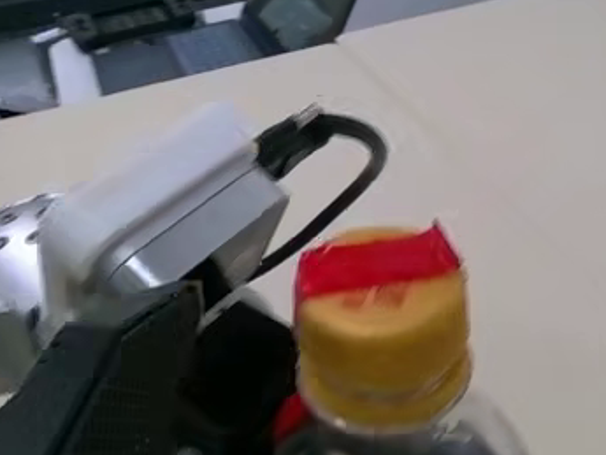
the yellow cap at (382, 313) range from camera = 0.106 m
width (the yellow cap at (382, 313)) = 0.028 m
